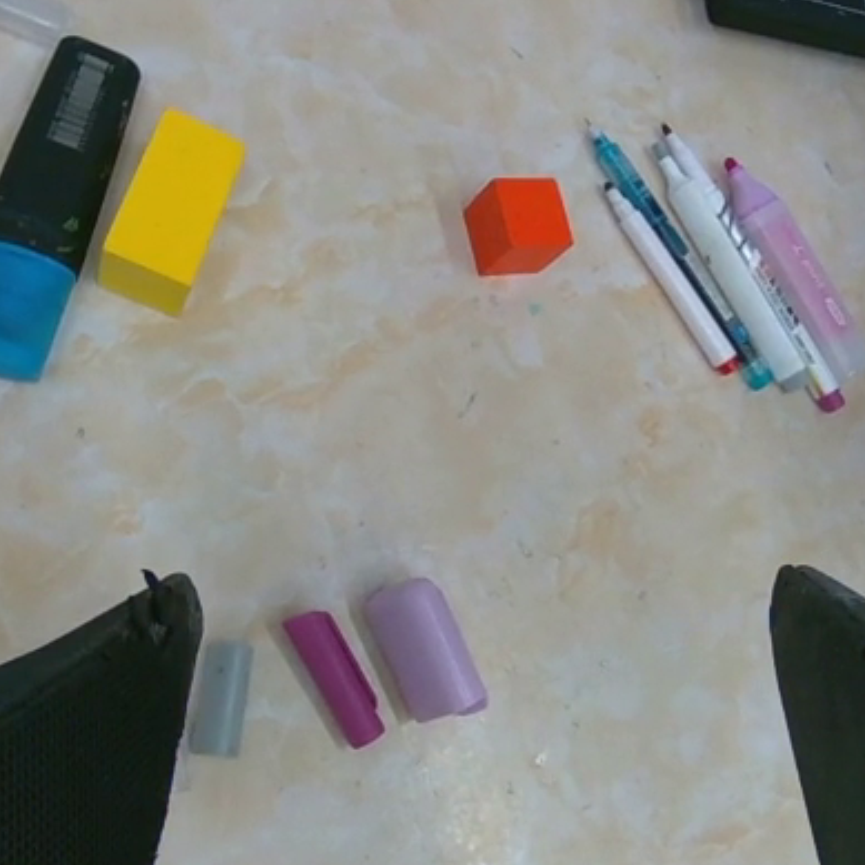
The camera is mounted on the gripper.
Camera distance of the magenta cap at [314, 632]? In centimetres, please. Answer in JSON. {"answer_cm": 27.2}
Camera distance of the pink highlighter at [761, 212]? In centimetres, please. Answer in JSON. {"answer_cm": 38.5}
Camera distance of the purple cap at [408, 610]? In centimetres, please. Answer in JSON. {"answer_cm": 27.8}
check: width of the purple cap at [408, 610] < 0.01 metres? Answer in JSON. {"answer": false}
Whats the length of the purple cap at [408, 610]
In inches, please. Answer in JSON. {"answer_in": 1.6}
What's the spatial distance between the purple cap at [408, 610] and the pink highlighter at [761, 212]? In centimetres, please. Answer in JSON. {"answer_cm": 22.3}
